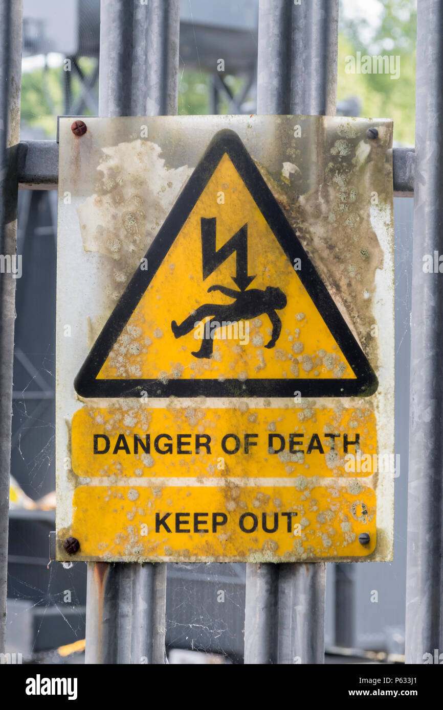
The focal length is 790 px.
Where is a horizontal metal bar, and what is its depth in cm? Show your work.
Location: (47, 166)
Opposite edges: (18, 166), (414, 172)
Apparent size = sqrt((414 - 18)^2 + (172 - 166)^2) = 396 px
True size ≈ 36.6 cm
Depth = focal length * true size / apparent size = 790 * 36.6 / 396 = 73.0 cm
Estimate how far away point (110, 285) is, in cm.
71.3
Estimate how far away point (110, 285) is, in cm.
71.3
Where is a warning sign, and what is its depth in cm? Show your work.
Location: (224, 340)
Opposite edges: (224, 560), (227, 120)
Apparent size = sqrt((227 - 224)^2 + (560 - 120)^2) = 440 px
True size ≈ 39.8 cm
Depth = focal length * true size / apparent size = 790 * 39.8 / 440 = 71.5 cm
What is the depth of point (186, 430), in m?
0.708
